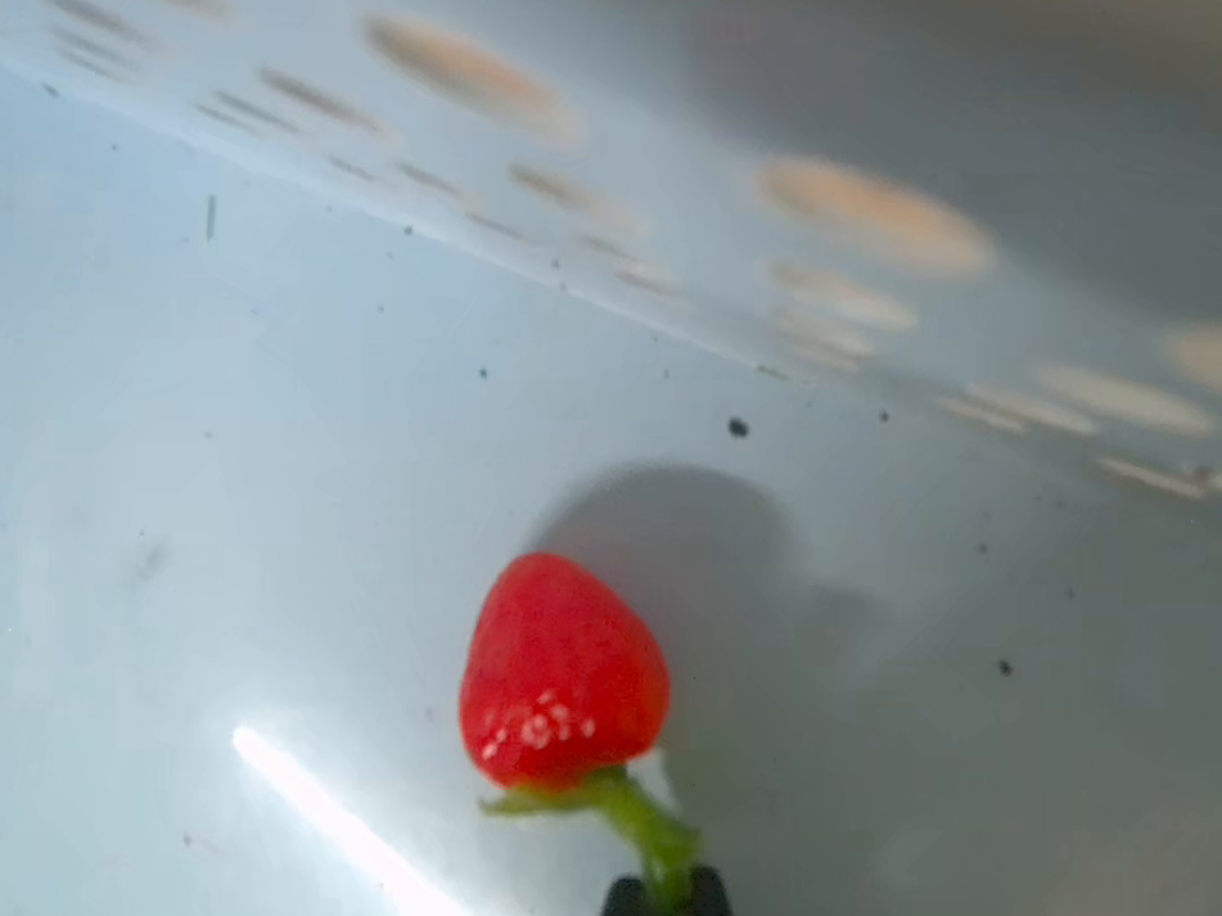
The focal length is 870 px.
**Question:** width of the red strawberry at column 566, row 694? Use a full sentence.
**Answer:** Measured across, the red strawberry at column 566, row 694 comes to 22 millimeters.

